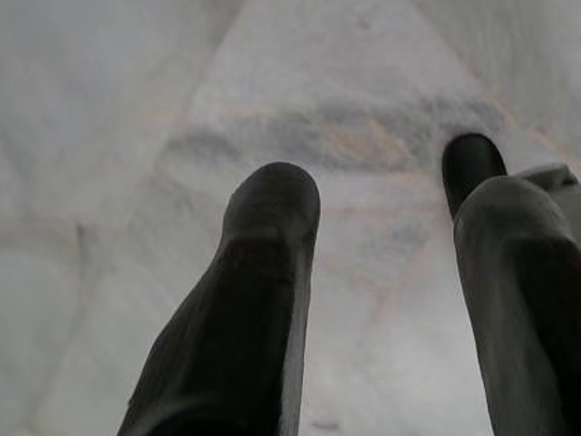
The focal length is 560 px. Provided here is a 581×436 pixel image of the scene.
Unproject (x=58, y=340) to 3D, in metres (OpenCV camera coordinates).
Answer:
(-0.296, 0.157, 0.763)

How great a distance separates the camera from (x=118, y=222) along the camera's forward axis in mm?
703

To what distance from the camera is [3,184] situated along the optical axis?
0.72m

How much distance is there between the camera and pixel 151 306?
717 mm

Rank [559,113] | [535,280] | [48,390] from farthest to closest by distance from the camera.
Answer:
[48,390] → [559,113] → [535,280]

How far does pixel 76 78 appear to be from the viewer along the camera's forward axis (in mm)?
675

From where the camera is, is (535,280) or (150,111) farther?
(150,111)

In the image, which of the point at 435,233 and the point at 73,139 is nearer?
the point at 435,233

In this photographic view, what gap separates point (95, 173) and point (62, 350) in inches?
9.52

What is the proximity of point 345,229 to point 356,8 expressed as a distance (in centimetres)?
24.8

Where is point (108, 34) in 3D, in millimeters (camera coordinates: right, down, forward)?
(-208, -211, 656)

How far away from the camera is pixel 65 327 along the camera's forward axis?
75.4 centimetres

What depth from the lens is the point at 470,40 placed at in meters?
0.58

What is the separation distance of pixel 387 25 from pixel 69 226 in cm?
45.2

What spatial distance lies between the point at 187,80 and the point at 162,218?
167 mm

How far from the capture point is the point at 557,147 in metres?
0.58

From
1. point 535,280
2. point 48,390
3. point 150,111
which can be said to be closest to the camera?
point 535,280

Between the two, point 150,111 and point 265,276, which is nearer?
point 265,276

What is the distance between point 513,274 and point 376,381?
2.096 ft

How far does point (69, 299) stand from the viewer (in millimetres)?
742

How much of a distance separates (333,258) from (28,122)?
40.2 cm

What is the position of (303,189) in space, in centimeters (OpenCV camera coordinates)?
(0.2, -0.5, 10.0)

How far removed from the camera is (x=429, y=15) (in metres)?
0.58
